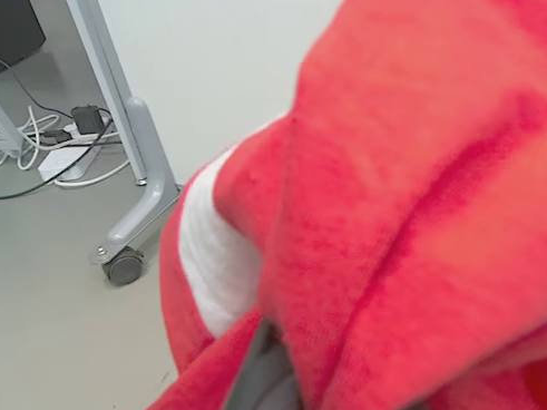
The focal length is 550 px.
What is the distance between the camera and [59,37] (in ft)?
7.174

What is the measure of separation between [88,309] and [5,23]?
1498 millimetres

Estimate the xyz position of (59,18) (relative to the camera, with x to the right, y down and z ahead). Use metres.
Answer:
(-0.873, -0.762, 2.366)

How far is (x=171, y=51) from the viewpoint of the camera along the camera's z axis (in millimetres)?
806

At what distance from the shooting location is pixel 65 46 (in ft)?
6.840

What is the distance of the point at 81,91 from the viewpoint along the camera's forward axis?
5.528 ft

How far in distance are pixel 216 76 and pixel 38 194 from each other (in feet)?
1.981

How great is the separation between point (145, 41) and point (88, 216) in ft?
1.359

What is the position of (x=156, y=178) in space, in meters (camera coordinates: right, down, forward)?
(-0.199, -0.043, 0.955)

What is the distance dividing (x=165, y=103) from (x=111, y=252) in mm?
247

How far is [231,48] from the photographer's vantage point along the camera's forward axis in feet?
2.472

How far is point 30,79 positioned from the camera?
1870 mm

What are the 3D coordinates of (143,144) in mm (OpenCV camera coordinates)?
(-213, -98, 926)

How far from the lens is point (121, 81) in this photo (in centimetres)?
89.1

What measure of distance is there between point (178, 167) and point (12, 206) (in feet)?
1.480

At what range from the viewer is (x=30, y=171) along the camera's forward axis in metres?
1.286

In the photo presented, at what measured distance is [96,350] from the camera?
79.4cm
